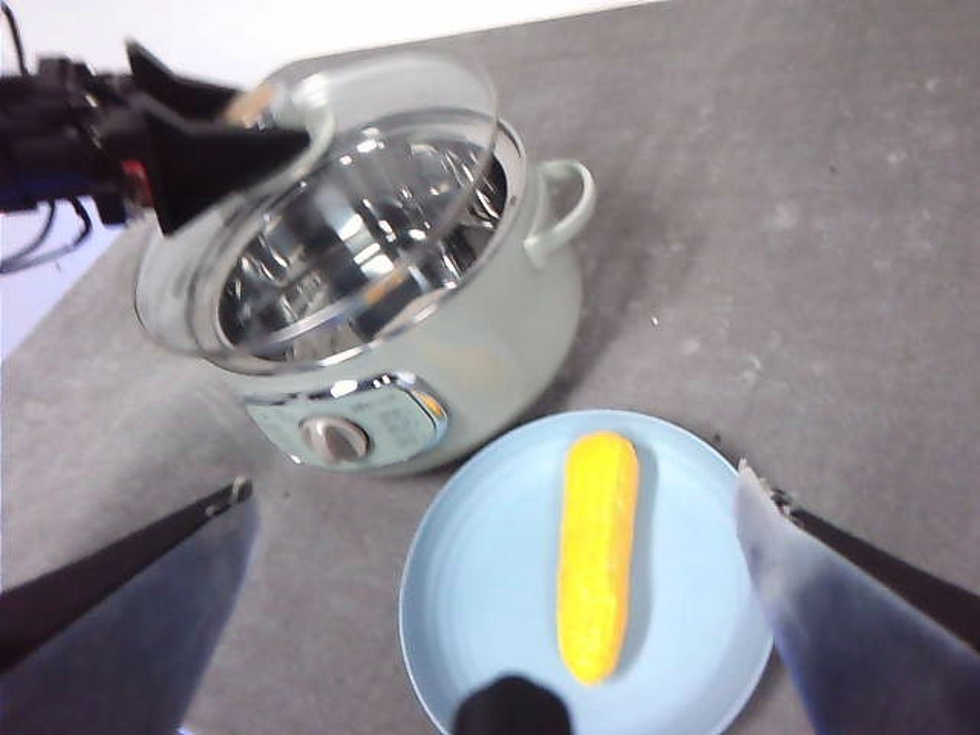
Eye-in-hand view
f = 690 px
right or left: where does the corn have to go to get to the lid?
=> left
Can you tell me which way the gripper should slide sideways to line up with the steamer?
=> left
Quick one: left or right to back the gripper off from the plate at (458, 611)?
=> right
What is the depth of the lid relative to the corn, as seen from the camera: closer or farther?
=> farther
